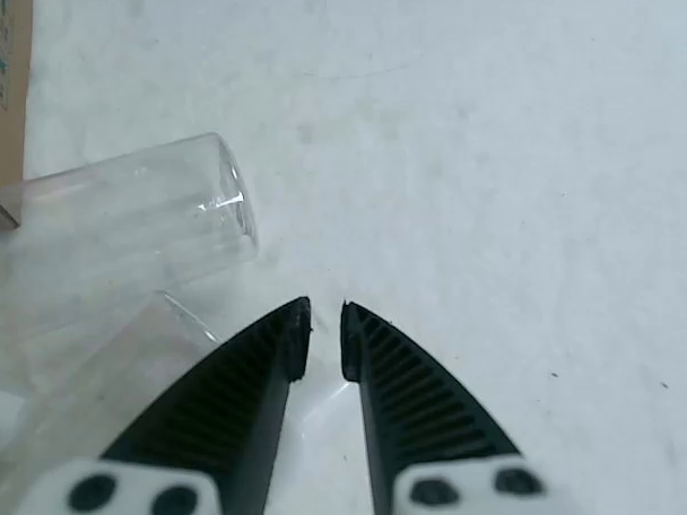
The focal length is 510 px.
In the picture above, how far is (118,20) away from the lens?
221 millimetres

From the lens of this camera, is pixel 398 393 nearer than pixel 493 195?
Yes

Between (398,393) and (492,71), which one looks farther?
(492,71)

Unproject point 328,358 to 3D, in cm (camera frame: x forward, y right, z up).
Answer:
(17.9, -0.5, -3.6)

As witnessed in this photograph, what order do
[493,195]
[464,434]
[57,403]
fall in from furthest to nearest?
[493,195] → [57,403] → [464,434]

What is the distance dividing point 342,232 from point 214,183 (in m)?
0.053

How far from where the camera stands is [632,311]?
0.210m

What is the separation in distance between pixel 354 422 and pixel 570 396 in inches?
3.27

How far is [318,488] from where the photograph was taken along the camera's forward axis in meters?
0.163

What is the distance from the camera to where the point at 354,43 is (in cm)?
24.0

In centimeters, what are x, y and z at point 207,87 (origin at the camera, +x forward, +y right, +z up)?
(21.5, -5.7, 7.1)

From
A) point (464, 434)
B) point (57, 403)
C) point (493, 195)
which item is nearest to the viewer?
point (464, 434)

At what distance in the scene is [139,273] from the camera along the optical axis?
0.179m

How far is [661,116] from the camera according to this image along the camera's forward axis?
258 mm

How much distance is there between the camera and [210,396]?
98mm

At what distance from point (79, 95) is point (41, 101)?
1.4cm

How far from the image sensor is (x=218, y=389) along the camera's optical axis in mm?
101

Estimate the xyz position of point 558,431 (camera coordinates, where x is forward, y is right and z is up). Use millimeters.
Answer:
(184, 78, -63)

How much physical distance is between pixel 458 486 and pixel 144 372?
123 mm

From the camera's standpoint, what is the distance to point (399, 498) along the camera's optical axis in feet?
0.239

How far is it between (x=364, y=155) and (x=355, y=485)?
0.418ft

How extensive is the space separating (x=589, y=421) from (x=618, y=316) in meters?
0.047
